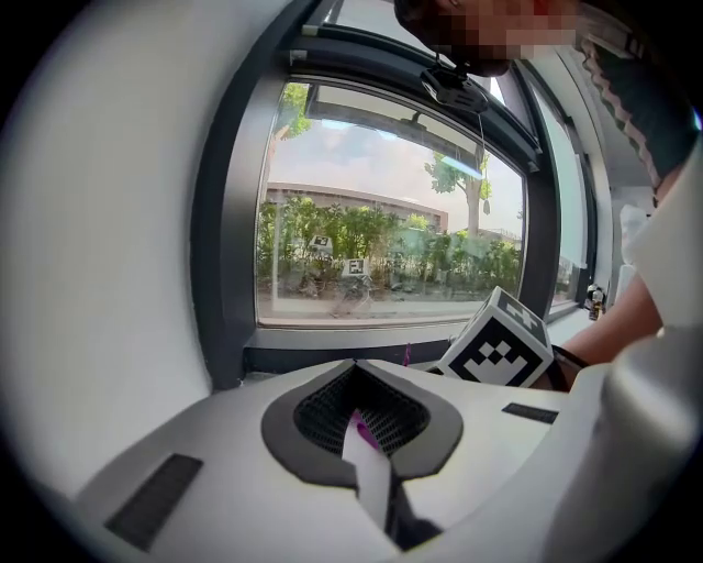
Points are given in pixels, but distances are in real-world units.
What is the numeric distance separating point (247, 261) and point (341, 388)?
0.250m

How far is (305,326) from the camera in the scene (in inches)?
13.35

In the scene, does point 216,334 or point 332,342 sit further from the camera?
point 332,342

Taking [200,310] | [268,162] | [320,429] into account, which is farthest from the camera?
[268,162]

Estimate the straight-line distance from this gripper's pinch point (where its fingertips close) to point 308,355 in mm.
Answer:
185

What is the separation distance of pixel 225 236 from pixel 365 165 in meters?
0.299

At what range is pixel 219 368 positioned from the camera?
7.05 inches

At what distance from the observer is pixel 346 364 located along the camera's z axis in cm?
9.7

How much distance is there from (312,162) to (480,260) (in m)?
0.520

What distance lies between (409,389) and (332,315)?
299 mm

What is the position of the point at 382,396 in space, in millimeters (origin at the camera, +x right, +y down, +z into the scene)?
(15, 61, 76)

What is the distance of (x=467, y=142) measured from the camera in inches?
13.67

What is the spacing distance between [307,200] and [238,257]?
17.1 centimetres

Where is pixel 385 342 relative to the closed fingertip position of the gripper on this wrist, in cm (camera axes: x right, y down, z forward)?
(5.2, 6.7, 19.2)

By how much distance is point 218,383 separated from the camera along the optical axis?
7.11 inches

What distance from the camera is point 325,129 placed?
27.5cm

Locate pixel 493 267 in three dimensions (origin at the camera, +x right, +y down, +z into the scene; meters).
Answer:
(0.463, -0.039, 0.450)

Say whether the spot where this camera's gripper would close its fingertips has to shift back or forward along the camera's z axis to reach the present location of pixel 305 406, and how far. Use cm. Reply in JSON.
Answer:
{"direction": "back", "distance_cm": 5.1}

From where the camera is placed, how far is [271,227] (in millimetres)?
296

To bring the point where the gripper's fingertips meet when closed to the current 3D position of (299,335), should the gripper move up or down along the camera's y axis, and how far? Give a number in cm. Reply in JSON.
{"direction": "down", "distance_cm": 5.3}

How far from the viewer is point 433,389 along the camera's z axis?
0.064 metres

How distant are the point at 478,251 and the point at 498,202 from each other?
19.8cm

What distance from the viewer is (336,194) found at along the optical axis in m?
0.313

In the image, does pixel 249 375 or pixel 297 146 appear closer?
pixel 249 375

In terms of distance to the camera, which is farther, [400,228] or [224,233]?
[400,228]

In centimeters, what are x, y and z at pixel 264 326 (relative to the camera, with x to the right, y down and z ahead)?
(-18.3, 9.6, 31.0)

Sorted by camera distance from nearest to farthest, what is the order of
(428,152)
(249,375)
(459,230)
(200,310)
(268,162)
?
1. (200,310)
2. (249,375)
3. (268,162)
4. (428,152)
5. (459,230)
